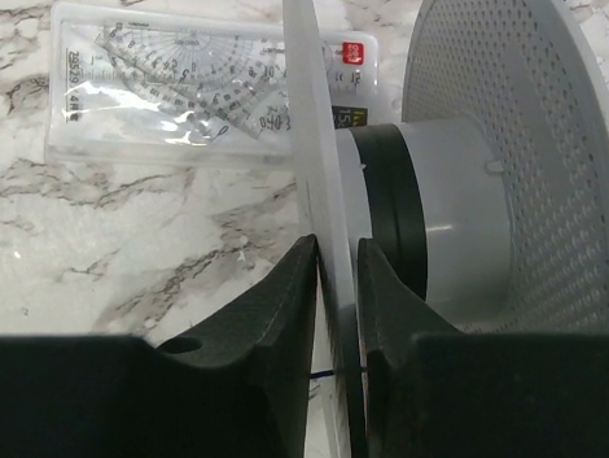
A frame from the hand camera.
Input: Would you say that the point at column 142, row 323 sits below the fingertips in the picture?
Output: Yes.
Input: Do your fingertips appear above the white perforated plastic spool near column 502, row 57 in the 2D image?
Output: No.
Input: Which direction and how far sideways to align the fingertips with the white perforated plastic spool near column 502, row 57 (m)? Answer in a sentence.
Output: It comes to 0.051 metres to the right.
